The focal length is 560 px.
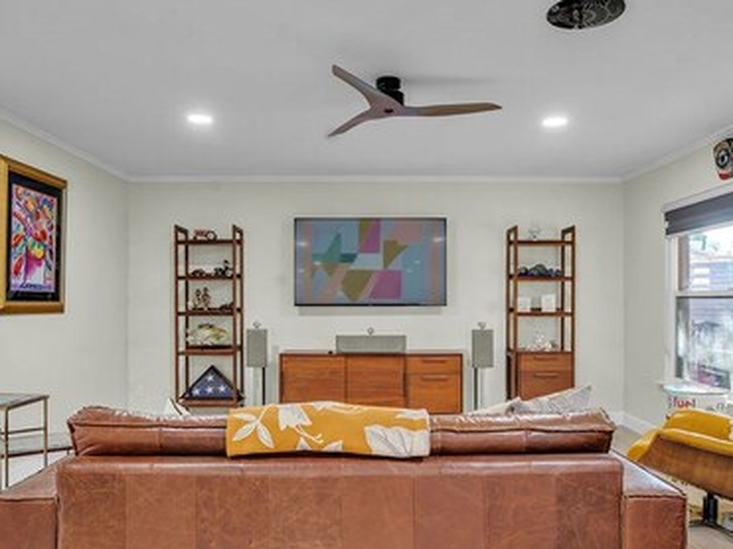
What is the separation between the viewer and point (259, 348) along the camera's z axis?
498 cm

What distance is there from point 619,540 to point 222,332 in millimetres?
4121

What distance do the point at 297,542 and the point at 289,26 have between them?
2051 millimetres

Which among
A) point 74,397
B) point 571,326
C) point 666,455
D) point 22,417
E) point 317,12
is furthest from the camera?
point 571,326

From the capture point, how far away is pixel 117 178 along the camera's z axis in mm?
5177

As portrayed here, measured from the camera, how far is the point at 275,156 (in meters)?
4.66

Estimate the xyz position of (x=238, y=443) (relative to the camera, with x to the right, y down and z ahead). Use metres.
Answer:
(-0.43, 0.56, 1.83)

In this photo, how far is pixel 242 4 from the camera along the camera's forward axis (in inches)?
90.1

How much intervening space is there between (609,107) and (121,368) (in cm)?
457

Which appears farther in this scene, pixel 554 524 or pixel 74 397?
pixel 74 397

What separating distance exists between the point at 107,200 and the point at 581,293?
4.44 meters

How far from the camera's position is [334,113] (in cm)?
355

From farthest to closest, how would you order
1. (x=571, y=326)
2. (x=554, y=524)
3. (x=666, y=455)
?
(x=571, y=326)
(x=666, y=455)
(x=554, y=524)

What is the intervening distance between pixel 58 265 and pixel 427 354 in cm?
303

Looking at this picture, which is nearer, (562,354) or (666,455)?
(666,455)

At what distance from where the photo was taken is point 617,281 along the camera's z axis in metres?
5.35

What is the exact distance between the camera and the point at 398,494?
1773mm

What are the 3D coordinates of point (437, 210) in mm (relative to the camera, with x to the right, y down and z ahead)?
(690, -607, 5413)

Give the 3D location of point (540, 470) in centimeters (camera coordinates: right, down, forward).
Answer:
(57, 64, 177)

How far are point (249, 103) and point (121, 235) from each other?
8.21 ft

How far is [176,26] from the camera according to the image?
2468 mm

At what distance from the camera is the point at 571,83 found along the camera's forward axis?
3.05 metres

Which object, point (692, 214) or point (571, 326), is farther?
point (571, 326)
